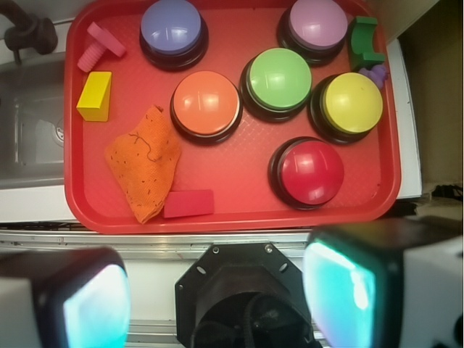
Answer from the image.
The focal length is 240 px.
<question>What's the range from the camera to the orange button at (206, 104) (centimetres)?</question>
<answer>26 centimetres</answer>
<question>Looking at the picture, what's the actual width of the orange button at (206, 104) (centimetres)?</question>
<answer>8 centimetres</answer>
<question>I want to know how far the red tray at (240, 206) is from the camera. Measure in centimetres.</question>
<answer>30 centimetres</answer>
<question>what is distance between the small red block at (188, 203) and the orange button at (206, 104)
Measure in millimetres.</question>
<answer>115 millimetres</answer>
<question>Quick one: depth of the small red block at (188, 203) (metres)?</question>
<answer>0.28 metres</answer>
